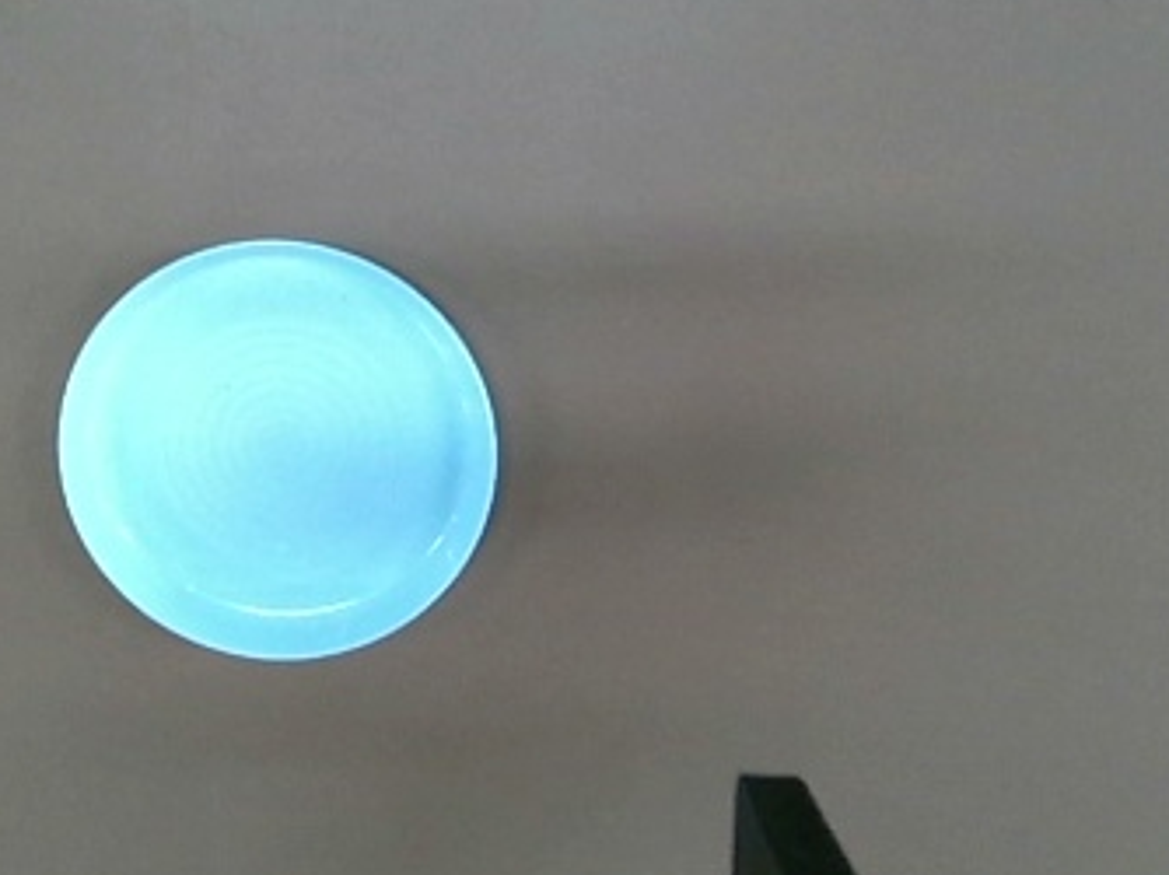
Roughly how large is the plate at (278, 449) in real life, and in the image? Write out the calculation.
Actual size: about 18.9 cm
Edges: (124, 295), (433, 605)
Size in pixels = sqrt((433 - 124)^2 + (605 - 295)^2) = 438 px
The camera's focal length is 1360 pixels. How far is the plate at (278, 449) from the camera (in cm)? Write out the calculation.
Distance = focal length * actual size / size in pixels = 1360 * 18.9 / 438 = 58.7 cm
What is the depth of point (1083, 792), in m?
0.62
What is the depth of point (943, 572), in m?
0.60
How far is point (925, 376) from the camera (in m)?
0.58
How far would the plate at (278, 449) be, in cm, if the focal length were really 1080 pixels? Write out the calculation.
Distance = focal length * actual size / size in pixels = 1080 * 18.9 / 438 = 46.6 cm
